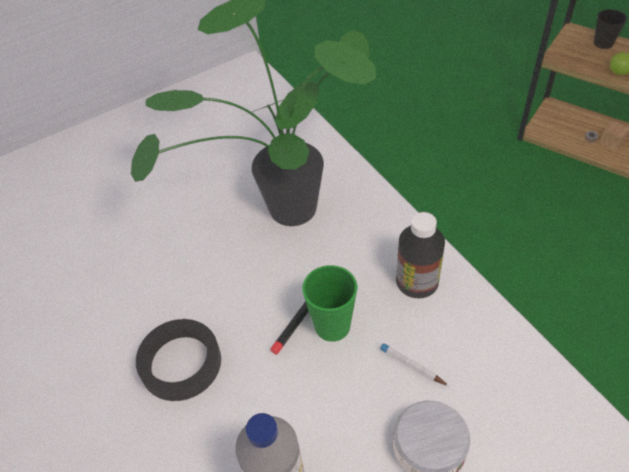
farther from viewpoint the cup at (330, 294) vs the can at (431, 438): The cup.
farther from viewpoint point (211, 374) vs point (530, 19): Point (530, 19).
farther from viewpoint point (185, 212) vs point (146, 138): Point (185, 212).
the marker at (289, 330) z distance from camera: 85 cm.
camera depth of point (213, 278): 92 cm.
